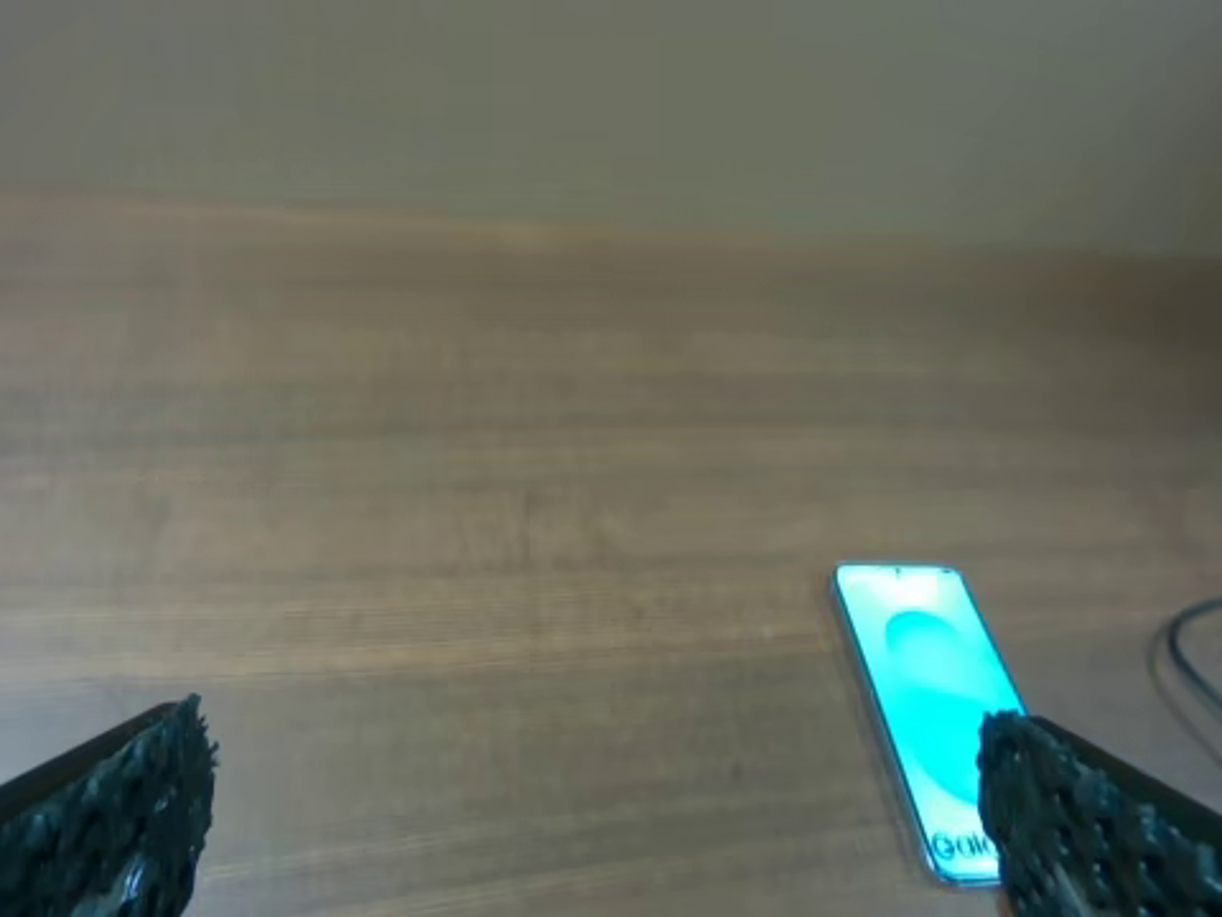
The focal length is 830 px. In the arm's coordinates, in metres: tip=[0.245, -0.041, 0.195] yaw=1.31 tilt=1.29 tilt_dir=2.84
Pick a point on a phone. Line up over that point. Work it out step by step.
Phone: at (925, 648)
Spot straight below the gripper: below the picture
Gap right in the picture ~ 0.174 m
Gap up in the picture ~ 0.174 m
Picture right, in the arm's axes = (cos(yaw), sin(yaw)) = (cos(1.31), sin(1.31)) = (0.258, 0.966)
Picture up, in the arm's axes = (-sin(yaw), cos(yaw)) = (-0.966, 0.258)
Move = gap right * picture right + gap up * picture up = 0.174 * (0.258, 0.966) + 0.174 * (-0.966, 0.258) = (-0.123, 0.213) m
New position = tip + move = (0.245, -0.041) + (-0.123, 0.213) = (0.122, 0.172) m
Distance to move = sqrt((-0.123)**2 + 0.213**2) = 0.246 m
Lined up to begin with (within 0.02 m)? 0.246 >= 0.02, so no
